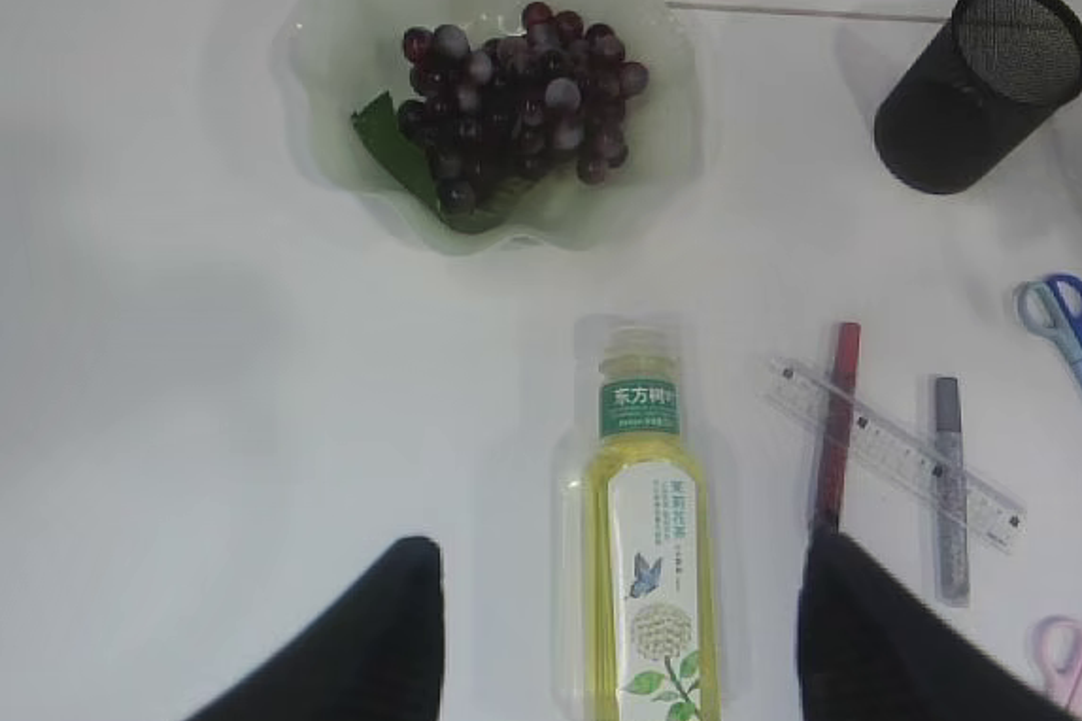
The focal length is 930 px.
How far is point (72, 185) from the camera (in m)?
0.505
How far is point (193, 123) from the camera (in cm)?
52.6
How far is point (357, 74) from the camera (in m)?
0.514
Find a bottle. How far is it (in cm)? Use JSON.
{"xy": [652, 652], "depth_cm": 42.3}
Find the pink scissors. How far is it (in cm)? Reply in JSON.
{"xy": [1081, 665], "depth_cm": 51.5}
